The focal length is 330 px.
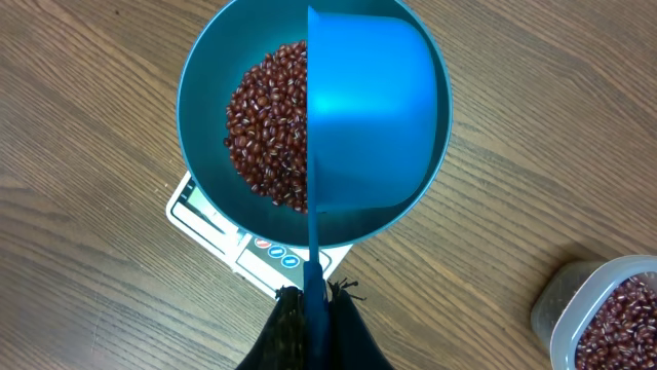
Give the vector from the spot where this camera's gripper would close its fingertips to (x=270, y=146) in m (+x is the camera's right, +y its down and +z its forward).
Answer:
(-0.040, -0.062, 0.149)

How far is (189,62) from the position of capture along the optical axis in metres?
0.20

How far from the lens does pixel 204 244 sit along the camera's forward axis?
293 millimetres

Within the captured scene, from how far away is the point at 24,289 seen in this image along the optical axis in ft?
1.04

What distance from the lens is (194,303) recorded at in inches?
12.17

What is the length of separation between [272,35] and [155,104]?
14.0 centimetres

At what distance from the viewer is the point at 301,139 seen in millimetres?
246

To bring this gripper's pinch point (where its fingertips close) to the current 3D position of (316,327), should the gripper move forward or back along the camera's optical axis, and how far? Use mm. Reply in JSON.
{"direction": "back", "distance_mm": 24}

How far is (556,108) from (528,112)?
0.03m

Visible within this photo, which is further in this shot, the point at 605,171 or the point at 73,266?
the point at 73,266

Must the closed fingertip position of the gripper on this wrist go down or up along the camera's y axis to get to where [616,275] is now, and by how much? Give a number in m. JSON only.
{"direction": "down", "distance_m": 0.027}

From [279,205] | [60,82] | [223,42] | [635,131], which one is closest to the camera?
[223,42]

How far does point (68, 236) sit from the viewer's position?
31.4cm

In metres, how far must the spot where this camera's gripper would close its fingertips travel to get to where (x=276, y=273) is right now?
0.20

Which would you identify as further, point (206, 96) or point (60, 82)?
point (60, 82)

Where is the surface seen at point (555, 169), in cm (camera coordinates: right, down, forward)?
(20.3, -1.3, 29.2)

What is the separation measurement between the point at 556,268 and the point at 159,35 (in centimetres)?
41.8

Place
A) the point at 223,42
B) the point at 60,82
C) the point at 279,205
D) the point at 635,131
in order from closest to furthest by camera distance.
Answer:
the point at 223,42
the point at 279,205
the point at 635,131
the point at 60,82

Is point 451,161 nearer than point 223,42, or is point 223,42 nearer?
point 223,42

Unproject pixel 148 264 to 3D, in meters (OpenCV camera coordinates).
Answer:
(-0.166, 0.076, 0.311)

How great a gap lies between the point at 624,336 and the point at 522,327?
7.2cm

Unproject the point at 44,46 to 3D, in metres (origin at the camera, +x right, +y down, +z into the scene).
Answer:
(-0.265, -0.129, 0.312)

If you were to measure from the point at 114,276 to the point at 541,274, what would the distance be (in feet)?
1.29

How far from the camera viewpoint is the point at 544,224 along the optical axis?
293mm

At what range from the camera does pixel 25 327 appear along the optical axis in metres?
0.32

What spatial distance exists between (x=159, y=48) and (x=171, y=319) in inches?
9.93

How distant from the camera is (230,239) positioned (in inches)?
11.43
